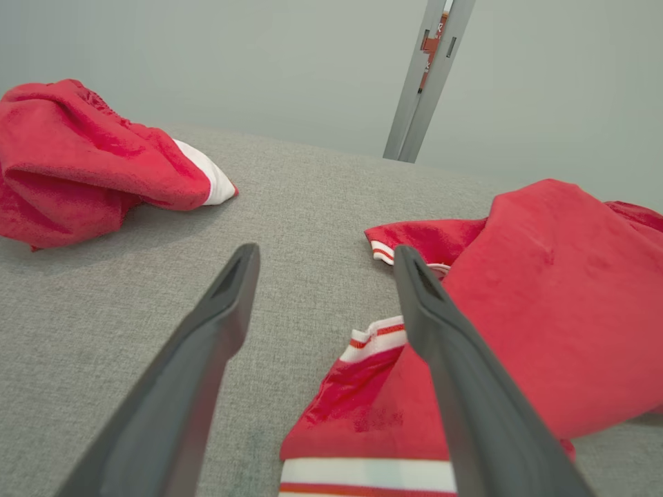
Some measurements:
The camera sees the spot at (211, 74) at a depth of 632 mm.
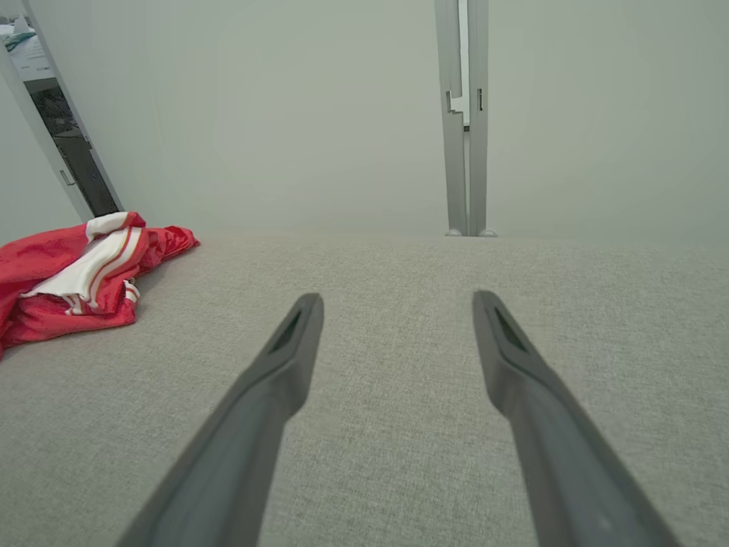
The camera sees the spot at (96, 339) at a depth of 383 mm.
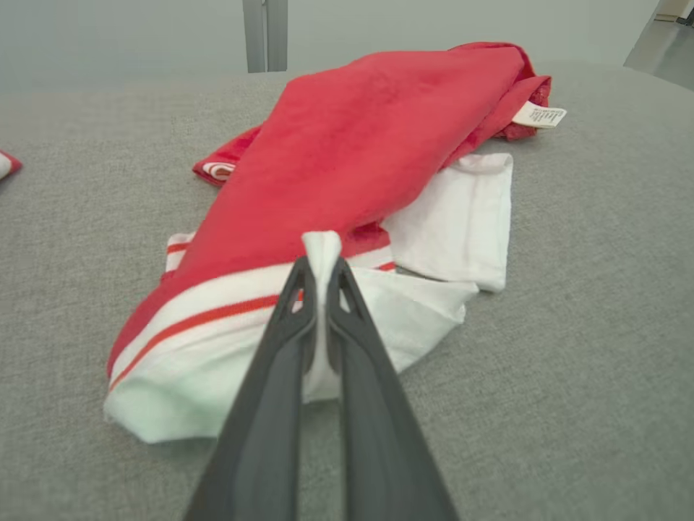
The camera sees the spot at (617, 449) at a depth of 153 mm.
